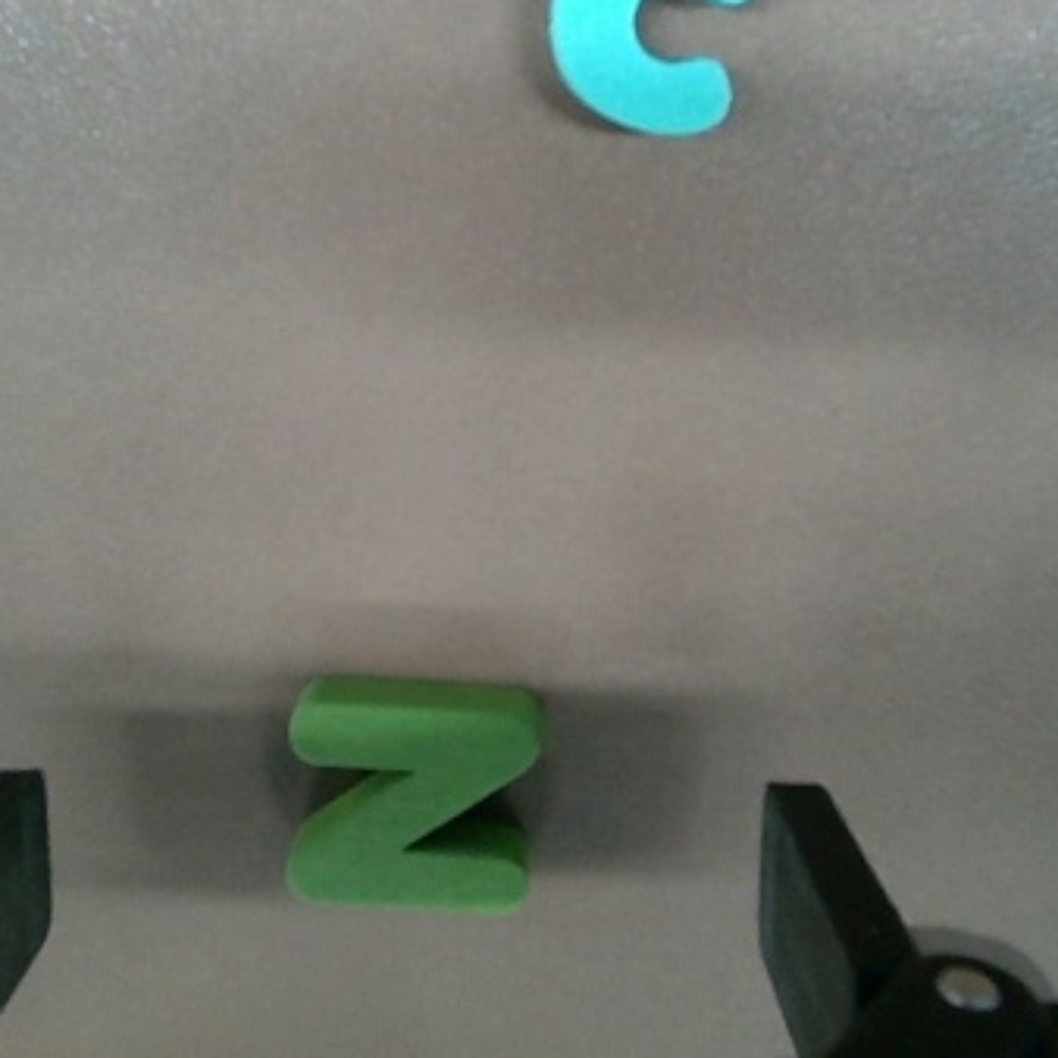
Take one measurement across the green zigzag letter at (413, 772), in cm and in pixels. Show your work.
Real size ≈ 3.0 cm
Endpoints: (404, 905), (420, 680)
Size in pixels = √((420 - 404)² + (905 - 680)²) = 226 px
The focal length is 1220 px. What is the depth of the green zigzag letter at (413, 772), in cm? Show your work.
Distance = focal length × real size / size in pixels = 1220 × 3.0 / 226 = 16.2 cm
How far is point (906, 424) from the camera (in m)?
0.151
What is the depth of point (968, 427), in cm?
15.1
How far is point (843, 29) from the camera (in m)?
0.140
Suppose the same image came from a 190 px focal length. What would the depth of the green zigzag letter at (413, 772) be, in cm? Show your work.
Distance = focal length × real size / size in pixels = 190 × 3.0 / 226 = 2.5 cm
